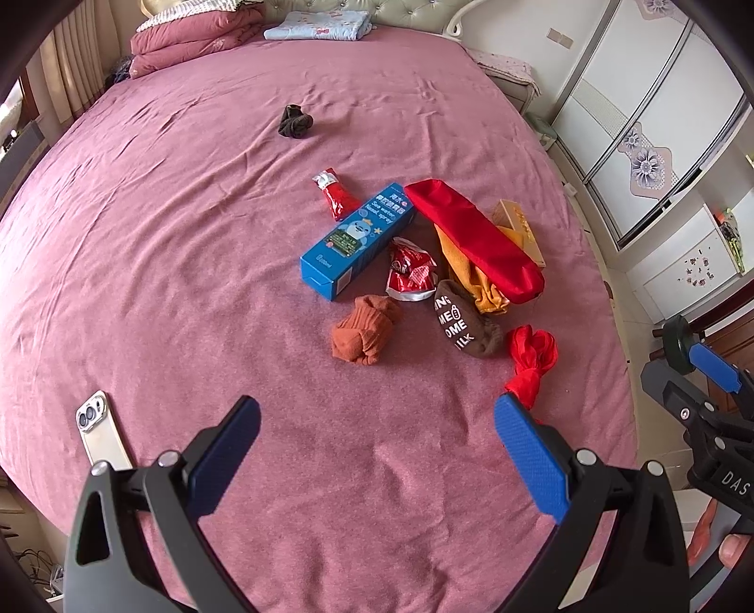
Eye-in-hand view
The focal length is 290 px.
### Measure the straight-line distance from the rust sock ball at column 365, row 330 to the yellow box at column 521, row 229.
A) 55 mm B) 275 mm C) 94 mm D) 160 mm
B

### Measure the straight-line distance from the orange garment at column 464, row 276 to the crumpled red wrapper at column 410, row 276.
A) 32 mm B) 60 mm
B

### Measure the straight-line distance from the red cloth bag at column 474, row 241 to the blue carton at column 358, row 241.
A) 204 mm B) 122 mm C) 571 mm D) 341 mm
B

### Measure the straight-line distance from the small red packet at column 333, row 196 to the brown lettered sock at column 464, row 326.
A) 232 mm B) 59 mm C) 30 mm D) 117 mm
A

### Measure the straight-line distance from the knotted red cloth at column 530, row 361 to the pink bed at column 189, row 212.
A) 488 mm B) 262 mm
A

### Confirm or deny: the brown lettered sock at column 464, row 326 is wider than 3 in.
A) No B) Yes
A

